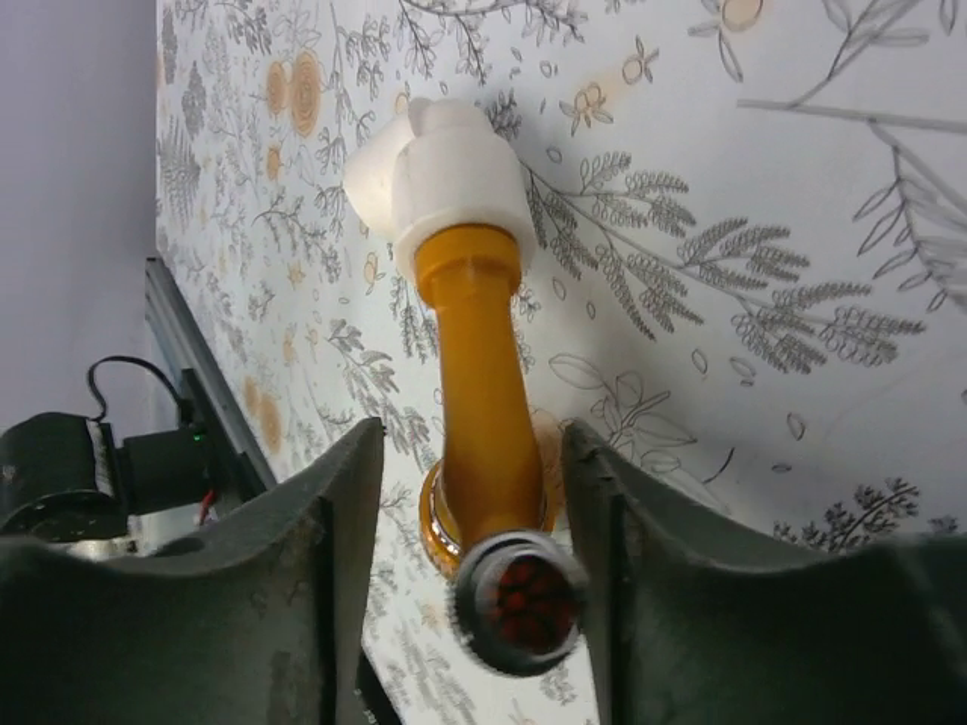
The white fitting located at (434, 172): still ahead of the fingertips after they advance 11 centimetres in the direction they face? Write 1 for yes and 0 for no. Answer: 0
